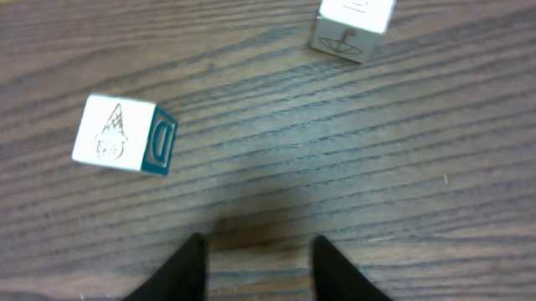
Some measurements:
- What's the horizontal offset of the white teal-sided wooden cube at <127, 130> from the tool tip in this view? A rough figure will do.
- 2 in to the left
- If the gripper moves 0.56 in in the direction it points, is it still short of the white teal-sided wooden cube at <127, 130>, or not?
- yes
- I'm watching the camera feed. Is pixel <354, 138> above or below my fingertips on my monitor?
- above
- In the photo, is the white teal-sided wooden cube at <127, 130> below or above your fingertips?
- above
